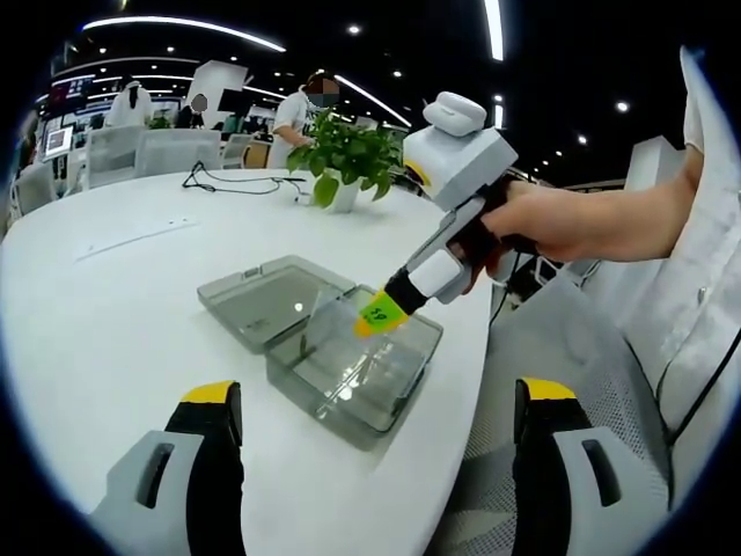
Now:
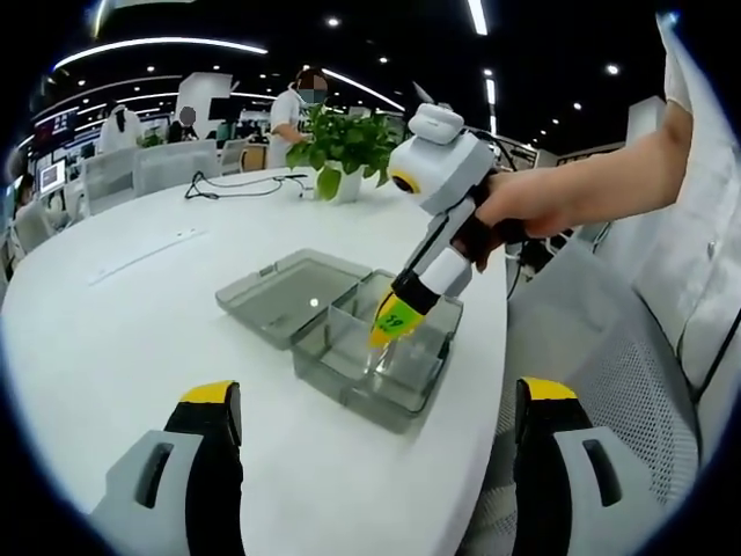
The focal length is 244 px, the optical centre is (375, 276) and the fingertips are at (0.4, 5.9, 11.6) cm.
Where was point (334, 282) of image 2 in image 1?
[316, 291]
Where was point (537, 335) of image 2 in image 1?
[516, 364]
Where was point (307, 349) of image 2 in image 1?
[281, 357]
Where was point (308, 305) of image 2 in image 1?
[292, 309]
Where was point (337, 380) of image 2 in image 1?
[308, 391]
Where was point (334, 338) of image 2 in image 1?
[309, 349]
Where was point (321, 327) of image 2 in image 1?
[298, 336]
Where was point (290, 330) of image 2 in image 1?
[266, 336]
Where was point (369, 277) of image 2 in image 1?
[352, 291]
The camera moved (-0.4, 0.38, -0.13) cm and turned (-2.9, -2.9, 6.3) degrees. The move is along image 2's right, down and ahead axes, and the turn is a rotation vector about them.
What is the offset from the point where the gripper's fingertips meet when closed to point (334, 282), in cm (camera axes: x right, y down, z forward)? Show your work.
In image 1: (316, 291)
Lens distortion: small
With the camera's turn undone = (316, 291) rotated by (2.9, 2.9, -6.3) degrees = (330, 284)
Shift in x = 330 - 334 = -4 px, too small to triangulate
Depth ≈ 30.0 cm
Right of the camera ≈ -5.2 cm
Down from the camera ≈ 0.7 cm
From the fingertips = (right, down, depth) - fingertips = (-5.2, 0.7, 30.0) - (0.4, 5.9, 11.6) = (-5.6, -5.2, 18.4) cm
If I closed now, would that point be between the fingertips? no
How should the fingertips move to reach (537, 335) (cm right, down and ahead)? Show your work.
In image 1: (516, 364)
Lens distortion: too large to triangulate
Depth ≈ 26.3 cm
Right of the camera ≈ 21.3 cm
Down from the camera ≈ 7.7 cm
From the fingertips = (right, down, depth) - fingertips = (21.3, 7.7, 26.3) - (0.4, 5.9, 11.6) = (20.9, 1.8, 14.7) cm
If I closed now, would that point be between the fingertips? no
